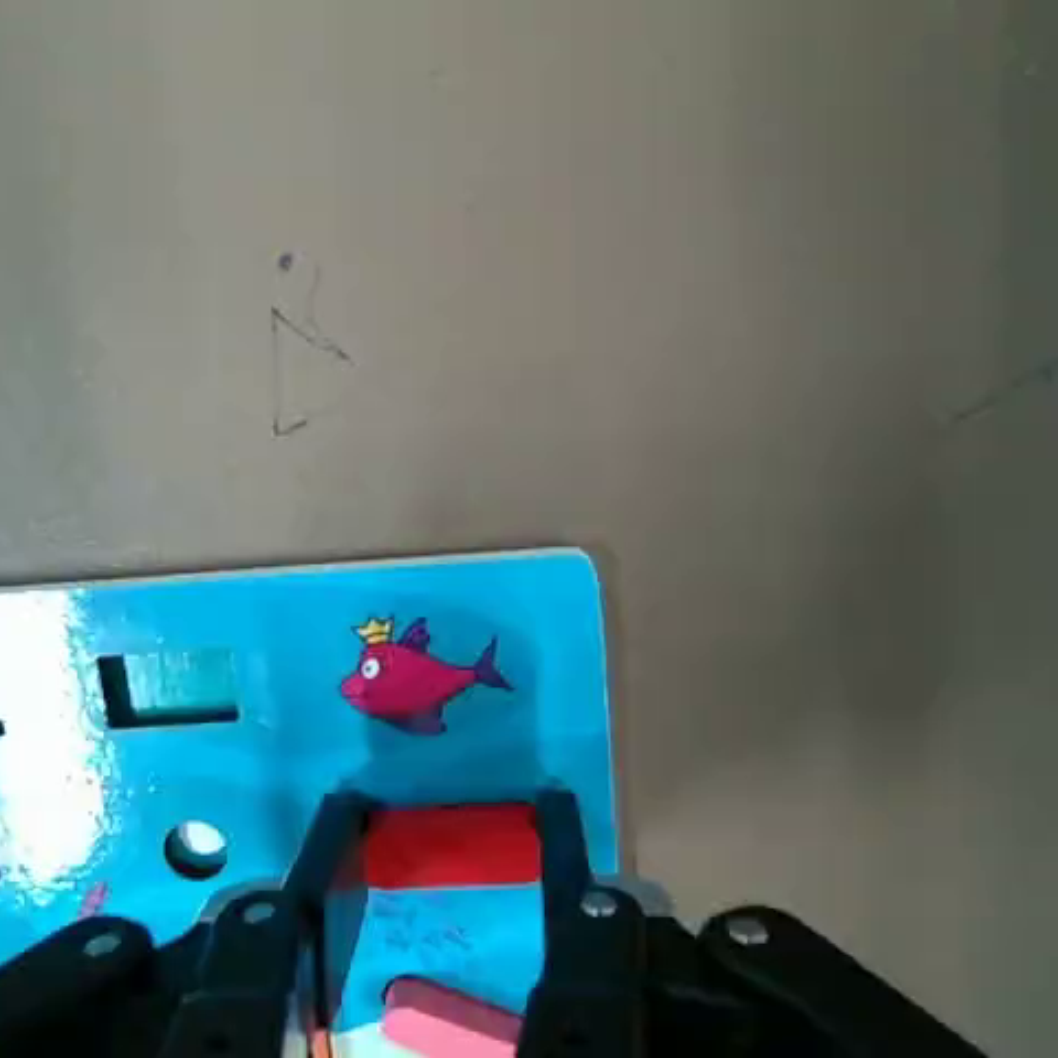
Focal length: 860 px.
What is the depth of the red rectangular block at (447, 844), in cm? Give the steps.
True size ≈ 1.4 cm
Edges: (446, 806), (449, 888)
Apparent size = √((449 − 446)² + (888 − 806)²) = 82 px
Distance = focal length × true size / apparent size = 860 × 1.4 / 82 = 14.7 cm
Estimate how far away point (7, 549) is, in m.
0.158
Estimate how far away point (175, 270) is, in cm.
14.8
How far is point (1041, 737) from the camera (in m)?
0.161
